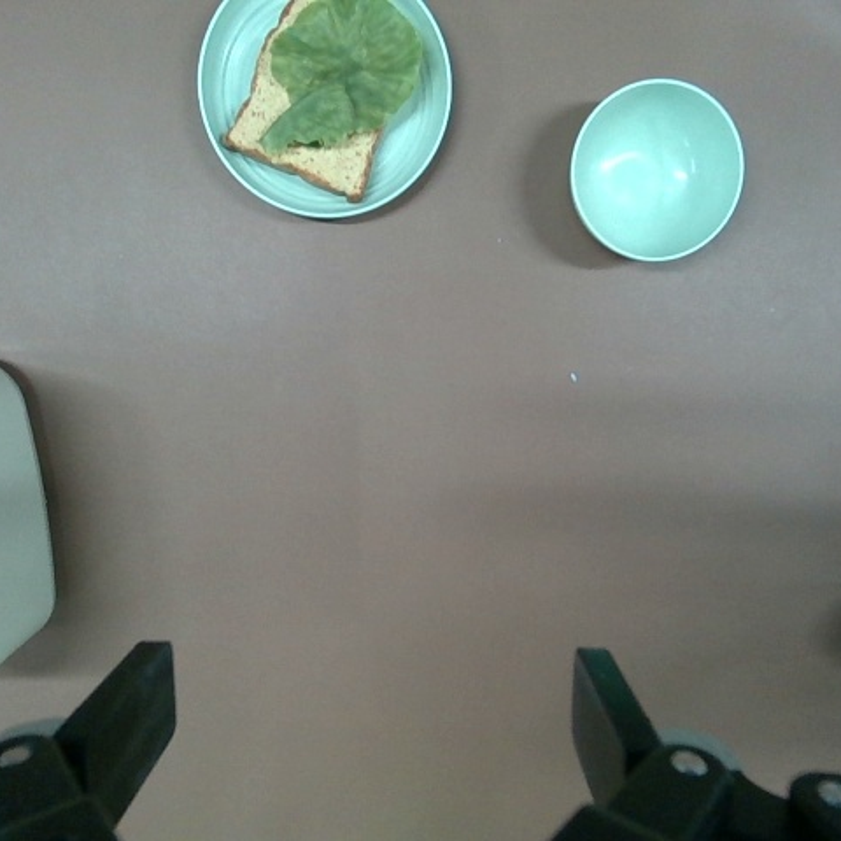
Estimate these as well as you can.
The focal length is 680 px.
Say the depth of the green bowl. 55.7 cm
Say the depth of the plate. 53.3 cm
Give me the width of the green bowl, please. 13.4 cm
